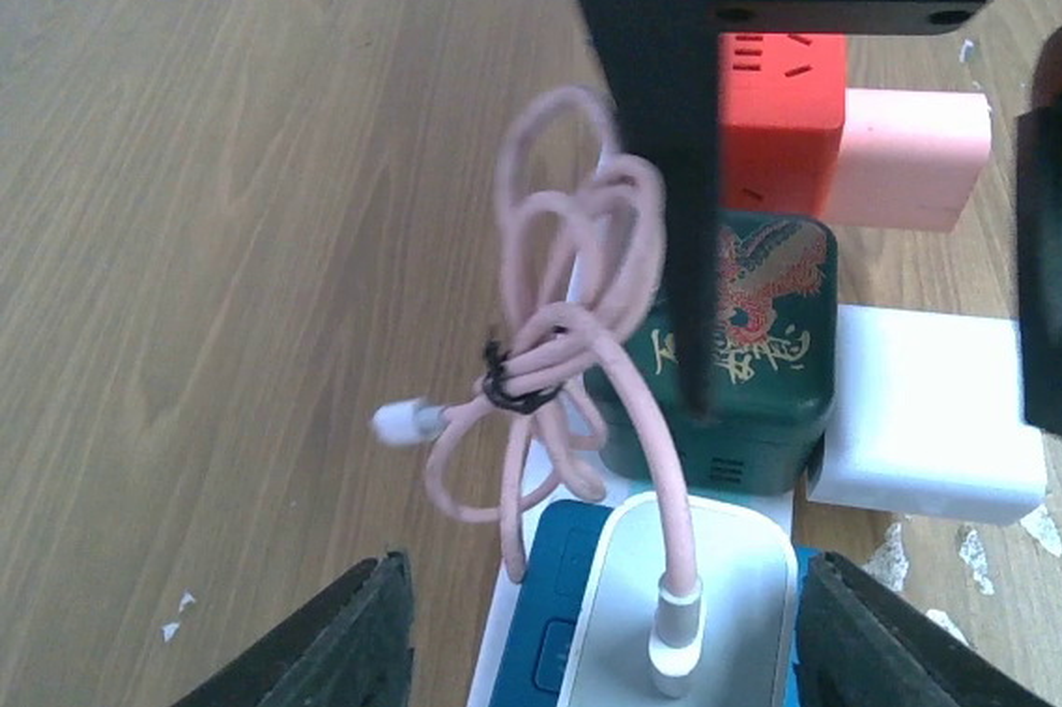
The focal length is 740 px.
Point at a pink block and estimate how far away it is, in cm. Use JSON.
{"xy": [917, 144], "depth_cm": 20.7}
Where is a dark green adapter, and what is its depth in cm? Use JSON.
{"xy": [778, 260], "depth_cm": 17.4}
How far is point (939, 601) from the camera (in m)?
0.213
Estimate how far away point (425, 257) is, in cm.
30.2
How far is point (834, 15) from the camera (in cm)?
13.1
